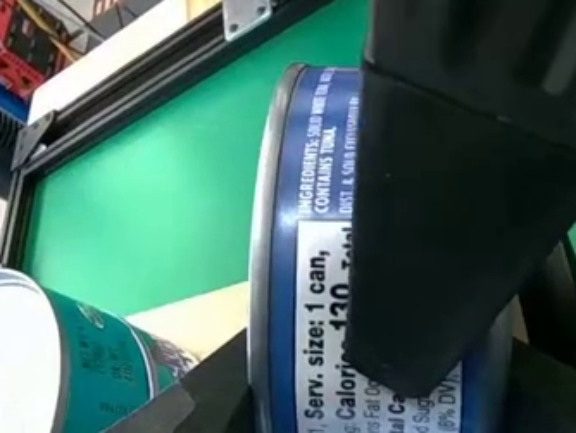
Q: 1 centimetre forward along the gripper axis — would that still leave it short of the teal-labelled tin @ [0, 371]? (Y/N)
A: Y
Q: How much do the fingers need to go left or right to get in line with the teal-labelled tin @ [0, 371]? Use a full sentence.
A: The sideways correction needed to align the end effector with the teal-labelled tin @ [0, 371] is 89 millimetres left.
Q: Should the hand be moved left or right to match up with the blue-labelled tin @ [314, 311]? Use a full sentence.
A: To reach the blue-labelled tin @ [314, 311], the hand has to go left.
